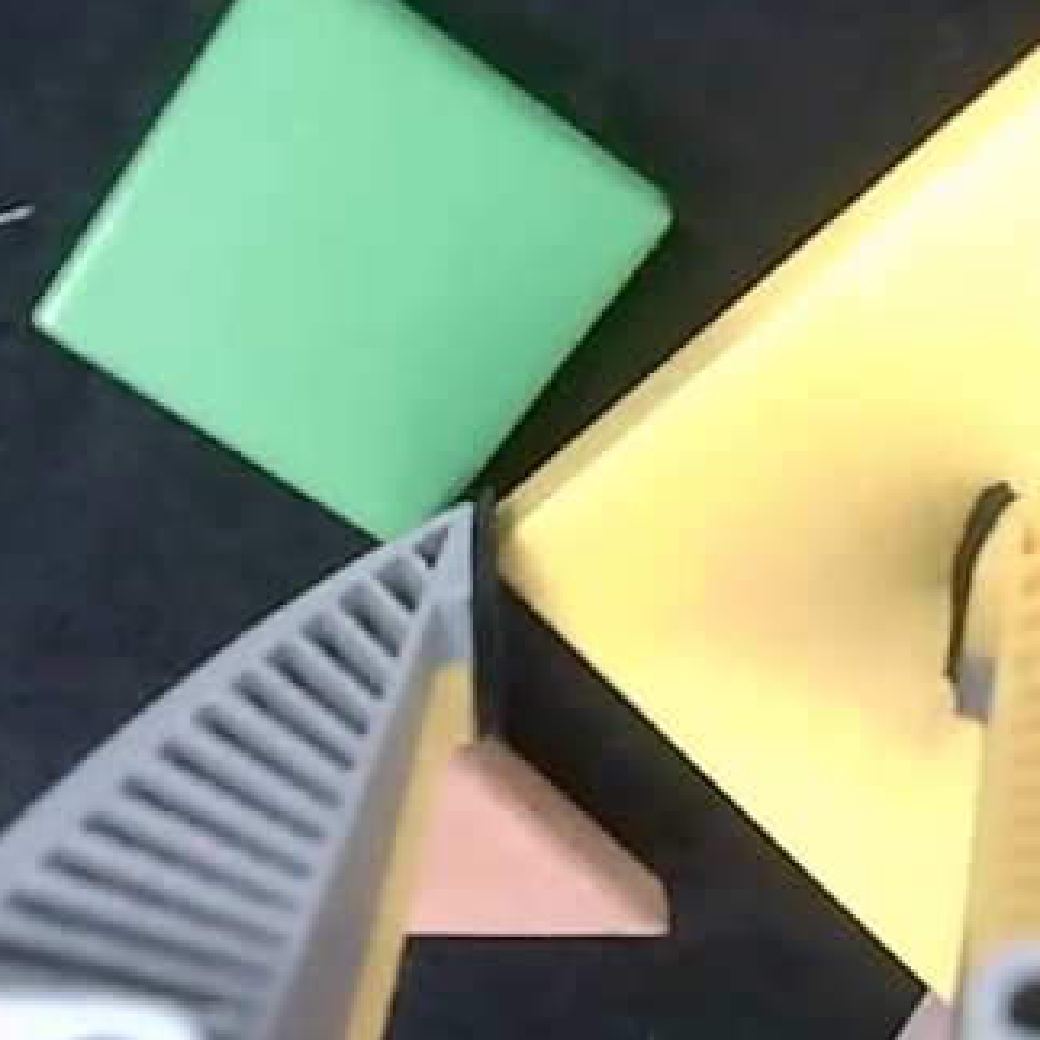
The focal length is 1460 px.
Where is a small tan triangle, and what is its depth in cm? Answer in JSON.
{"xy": [532, 861], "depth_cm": 13.1}
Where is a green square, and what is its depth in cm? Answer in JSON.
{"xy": [359, 233], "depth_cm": 11.0}
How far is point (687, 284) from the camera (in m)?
0.115
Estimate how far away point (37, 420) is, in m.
0.117
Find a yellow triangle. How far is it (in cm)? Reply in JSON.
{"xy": [861, 507], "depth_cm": 11.8}
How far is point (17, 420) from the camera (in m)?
0.117
